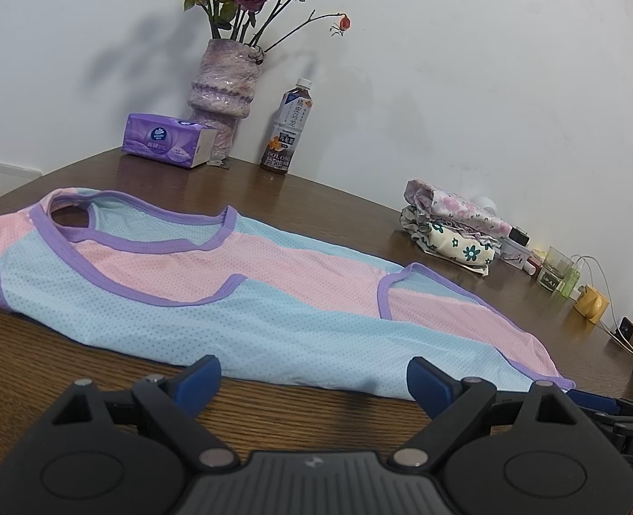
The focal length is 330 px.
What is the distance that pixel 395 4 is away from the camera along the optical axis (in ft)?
1.941

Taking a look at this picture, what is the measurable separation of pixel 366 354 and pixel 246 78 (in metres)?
0.560

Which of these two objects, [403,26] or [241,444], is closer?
[241,444]

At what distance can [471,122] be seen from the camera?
2.372 ft

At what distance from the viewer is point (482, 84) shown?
26.82 inches

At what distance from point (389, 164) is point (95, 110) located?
73.9 centimetres

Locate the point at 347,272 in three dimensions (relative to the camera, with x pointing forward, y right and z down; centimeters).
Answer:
(31.9, 3.0, 1.4)

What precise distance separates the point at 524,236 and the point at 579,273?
22.7 centimetres

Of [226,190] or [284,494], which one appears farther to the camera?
[226,190]

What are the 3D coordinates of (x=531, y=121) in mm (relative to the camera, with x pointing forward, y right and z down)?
(724, 597, -392)

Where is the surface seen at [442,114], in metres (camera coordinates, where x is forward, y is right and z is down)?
(0.713, 0.304, -0.354)

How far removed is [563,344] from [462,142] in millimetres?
546

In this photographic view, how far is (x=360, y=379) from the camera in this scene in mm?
179

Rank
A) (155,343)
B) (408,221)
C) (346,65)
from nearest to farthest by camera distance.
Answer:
(155,343) → (408,221) → (346,65)

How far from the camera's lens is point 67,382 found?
11.1cm

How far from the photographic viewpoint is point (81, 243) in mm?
198

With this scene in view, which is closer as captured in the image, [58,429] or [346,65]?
[58,429]

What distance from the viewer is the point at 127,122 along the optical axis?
43.8cm

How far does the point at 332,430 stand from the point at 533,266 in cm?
90.8

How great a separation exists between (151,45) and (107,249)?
655 millimetres

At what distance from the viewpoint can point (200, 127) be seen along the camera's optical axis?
1.503 ft

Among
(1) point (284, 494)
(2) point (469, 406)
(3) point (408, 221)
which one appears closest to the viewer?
(1) point (284, 494)

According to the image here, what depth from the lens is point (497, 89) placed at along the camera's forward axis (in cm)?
68.7
